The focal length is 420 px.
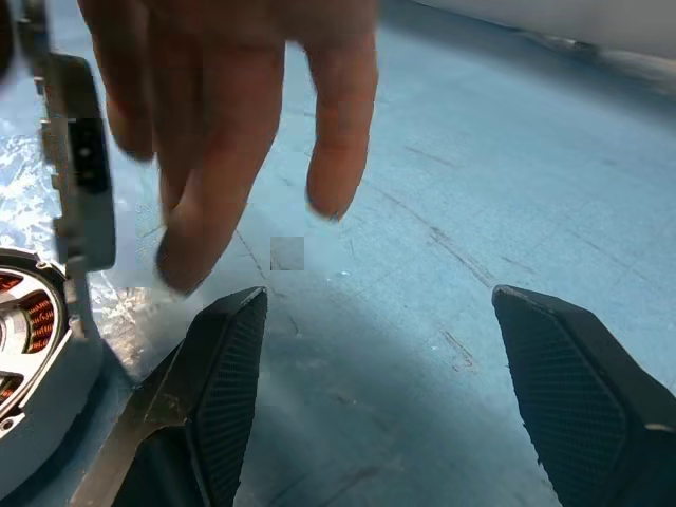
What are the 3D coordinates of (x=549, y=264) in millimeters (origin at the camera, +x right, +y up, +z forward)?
(107, -6, 203)

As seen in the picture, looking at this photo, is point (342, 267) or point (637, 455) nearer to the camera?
point (637, 455)

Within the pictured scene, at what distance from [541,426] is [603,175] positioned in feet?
0.777

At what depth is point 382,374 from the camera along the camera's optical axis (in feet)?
0.519

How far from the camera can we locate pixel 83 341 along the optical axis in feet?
0.444

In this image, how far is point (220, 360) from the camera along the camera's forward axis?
7.0 centimetres

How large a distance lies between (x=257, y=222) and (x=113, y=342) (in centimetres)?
8.9

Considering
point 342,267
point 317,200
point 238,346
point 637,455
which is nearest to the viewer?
point 637,455

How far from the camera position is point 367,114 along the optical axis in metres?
0.117

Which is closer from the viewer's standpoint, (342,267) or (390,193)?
(342,267)

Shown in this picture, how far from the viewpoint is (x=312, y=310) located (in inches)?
7.07

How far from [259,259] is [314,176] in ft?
0.273

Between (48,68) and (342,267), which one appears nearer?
(48,68)

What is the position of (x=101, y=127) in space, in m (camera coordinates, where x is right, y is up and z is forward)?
(-0.061, 0.033, 0.109)

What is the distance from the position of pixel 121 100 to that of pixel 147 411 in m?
0.102

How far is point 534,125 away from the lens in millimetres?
309

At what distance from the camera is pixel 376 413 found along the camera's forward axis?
0.147 m

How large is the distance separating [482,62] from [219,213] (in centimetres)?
37.4

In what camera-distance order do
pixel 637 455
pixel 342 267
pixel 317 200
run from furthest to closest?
1. pixel 342 267
2. pixel 317 200
3. pixel 637 455

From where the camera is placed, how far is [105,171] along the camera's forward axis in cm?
11.1

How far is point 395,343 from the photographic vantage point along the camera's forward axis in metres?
0.168

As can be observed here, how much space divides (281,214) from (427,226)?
0.078 metres

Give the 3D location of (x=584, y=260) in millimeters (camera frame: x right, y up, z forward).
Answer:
(126, -4, 206)
